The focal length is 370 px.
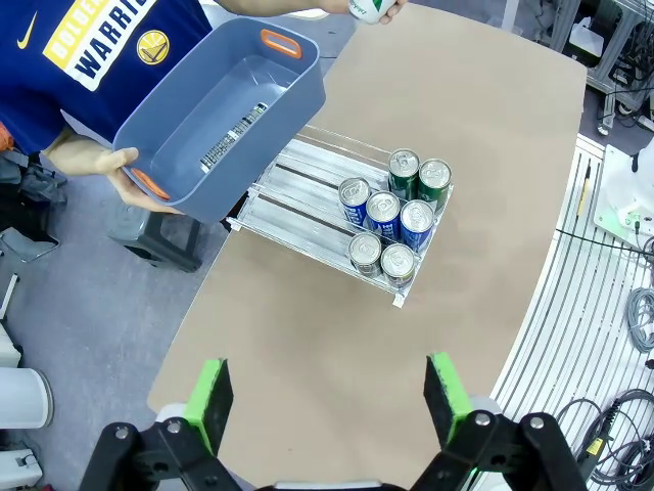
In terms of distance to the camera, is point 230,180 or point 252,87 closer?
point 230,180

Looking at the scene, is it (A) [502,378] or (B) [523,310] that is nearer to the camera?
(B) [523,310]

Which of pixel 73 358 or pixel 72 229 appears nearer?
pixel 73 358

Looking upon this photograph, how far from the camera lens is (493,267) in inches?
24.86

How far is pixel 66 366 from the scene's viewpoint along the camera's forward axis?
1714 millimetres

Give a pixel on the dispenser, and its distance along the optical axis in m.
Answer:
(297,193), 0.737 m

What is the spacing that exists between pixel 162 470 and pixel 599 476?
3.044ft

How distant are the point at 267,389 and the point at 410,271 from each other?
1.148ft

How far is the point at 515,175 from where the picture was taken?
66.5 cm

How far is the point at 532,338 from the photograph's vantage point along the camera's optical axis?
2.299ft

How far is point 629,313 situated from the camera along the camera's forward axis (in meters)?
0.645

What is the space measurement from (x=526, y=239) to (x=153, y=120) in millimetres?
682

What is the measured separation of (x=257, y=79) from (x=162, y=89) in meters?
0.157

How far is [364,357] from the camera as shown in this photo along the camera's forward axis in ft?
2.088

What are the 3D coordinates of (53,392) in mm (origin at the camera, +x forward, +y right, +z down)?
(1688, -1679, 879)

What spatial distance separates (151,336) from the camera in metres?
1.675

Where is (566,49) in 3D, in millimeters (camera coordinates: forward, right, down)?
(1435, 1252, -1043)

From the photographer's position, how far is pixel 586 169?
0.770 m
